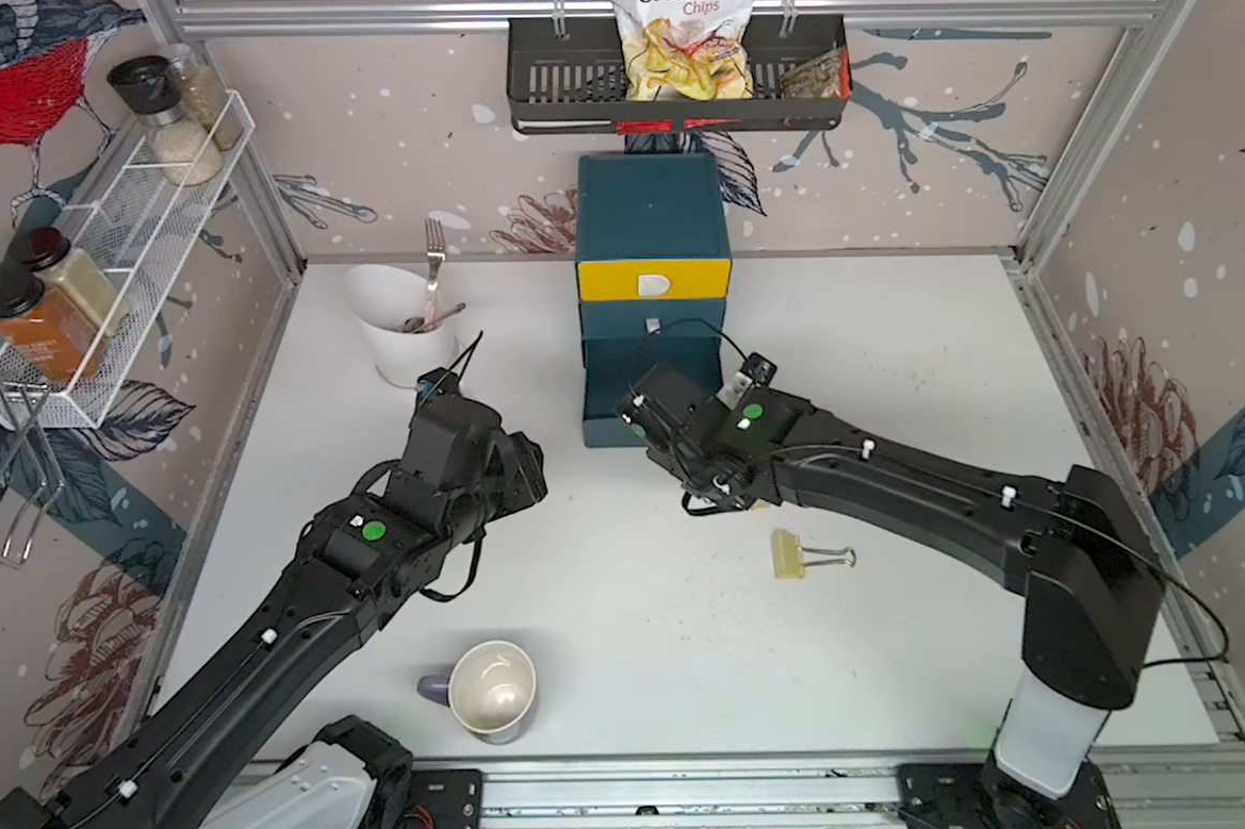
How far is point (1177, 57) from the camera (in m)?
0.955
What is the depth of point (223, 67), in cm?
101.4
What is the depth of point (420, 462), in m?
0.582
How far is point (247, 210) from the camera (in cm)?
116.1
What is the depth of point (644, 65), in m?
0.892
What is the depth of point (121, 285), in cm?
70.6
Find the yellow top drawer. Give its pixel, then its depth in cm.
(658, 279), 93.7 cm
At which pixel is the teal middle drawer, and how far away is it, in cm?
(693, 317), 100.7 cm
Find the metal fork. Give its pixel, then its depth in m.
(435, 234), 1.043 m
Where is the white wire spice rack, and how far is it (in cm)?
(144, 219), 84.2 cm
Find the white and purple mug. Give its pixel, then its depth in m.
(490, 687), 0.817 m
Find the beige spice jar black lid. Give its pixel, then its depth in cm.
(75, 272), 67.7 cm
